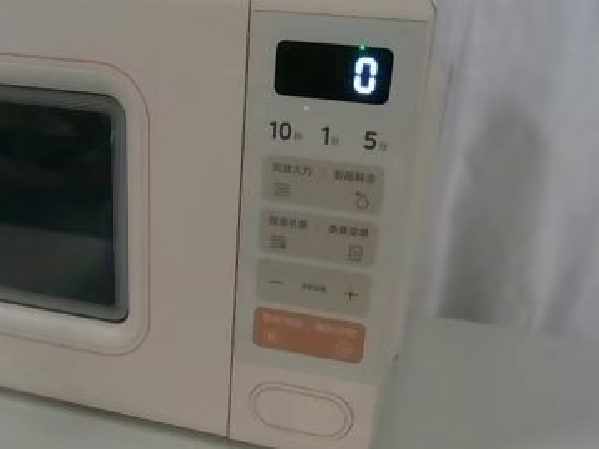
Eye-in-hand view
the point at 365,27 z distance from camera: 29.3 cm.
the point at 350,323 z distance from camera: 33.1 cm.
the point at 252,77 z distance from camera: 30.9 cm.
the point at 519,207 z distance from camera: 64.2 cm.
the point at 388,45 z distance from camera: 29.3 cm.
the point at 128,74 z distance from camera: 32.3 cm.
